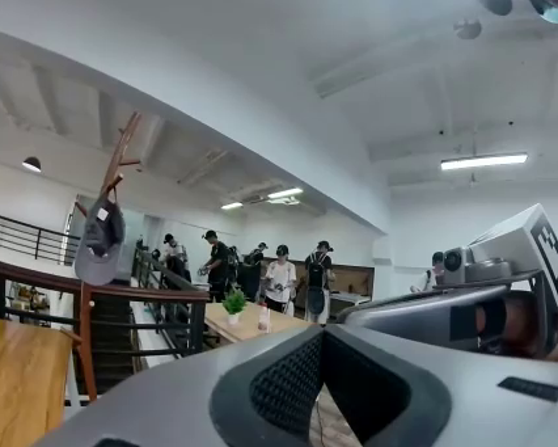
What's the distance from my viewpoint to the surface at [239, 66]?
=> I'd estimate 1568 millimetres.
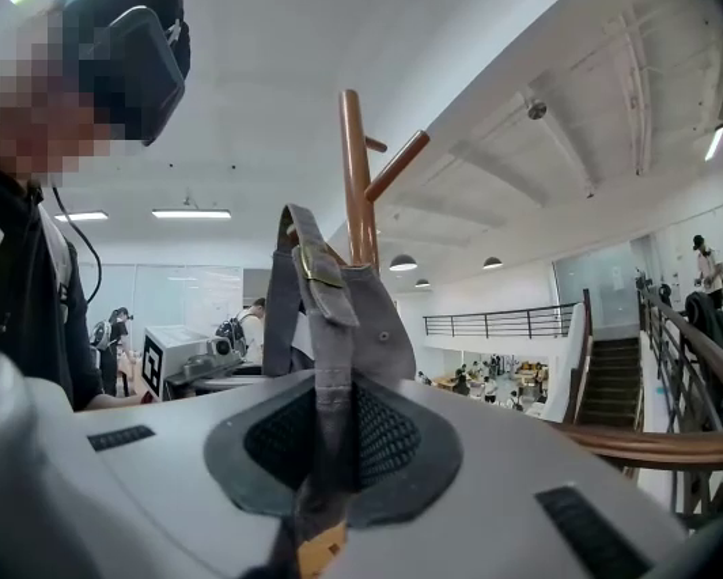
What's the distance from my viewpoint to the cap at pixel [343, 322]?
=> I'd estimate 97 millimetres.
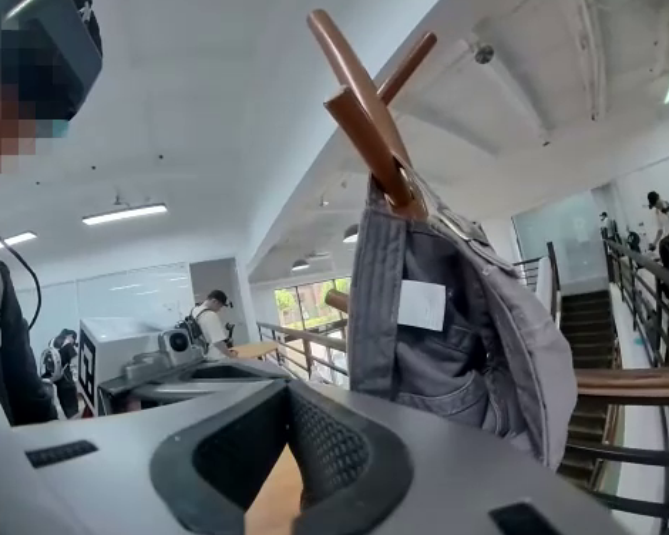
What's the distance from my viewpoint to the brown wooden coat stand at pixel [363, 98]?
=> I'd estimate 177 millimetres.
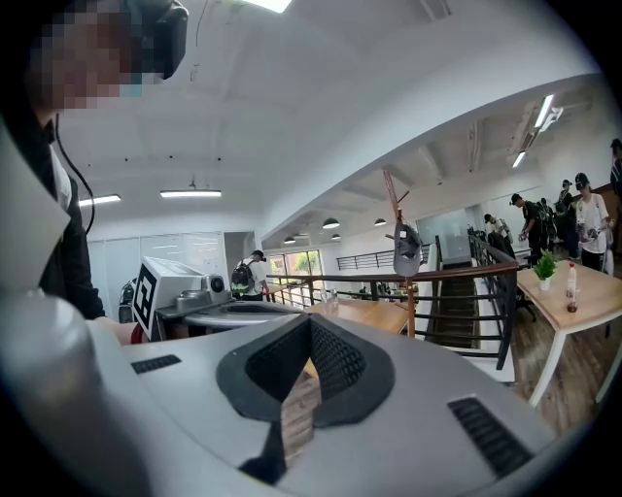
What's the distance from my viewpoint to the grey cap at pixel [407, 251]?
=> I'd estimate 677 millimetres.
